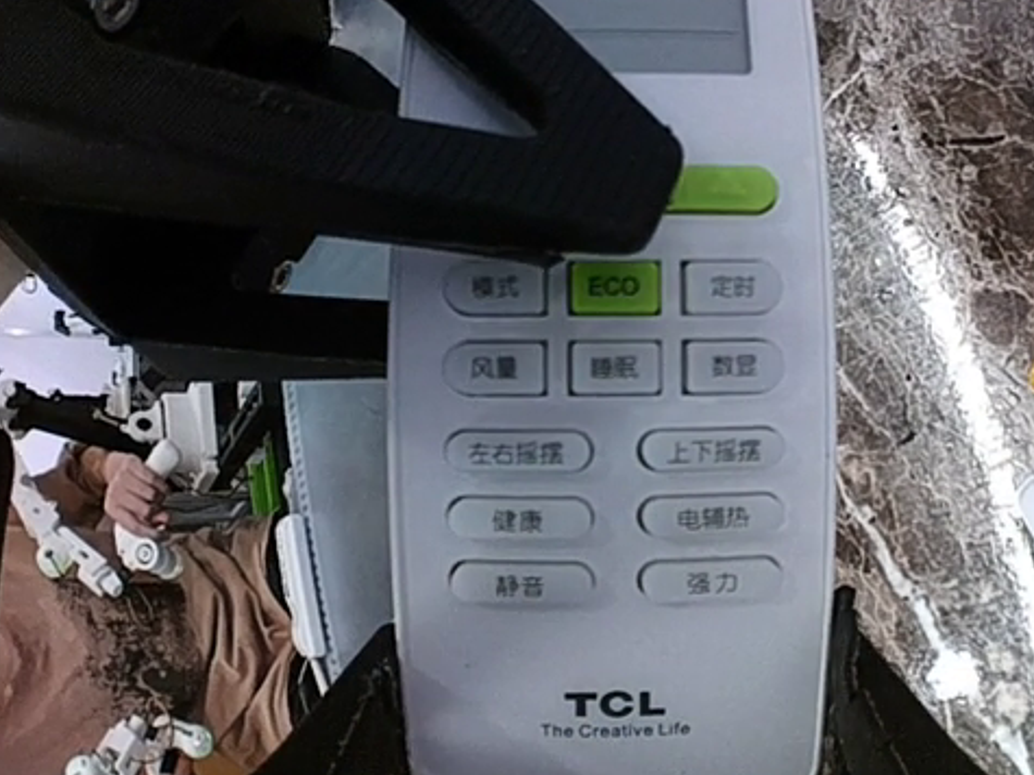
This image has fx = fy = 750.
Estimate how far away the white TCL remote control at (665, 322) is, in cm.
8.6
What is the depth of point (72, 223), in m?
0.086
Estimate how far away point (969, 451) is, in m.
0.186
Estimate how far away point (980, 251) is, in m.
0.188
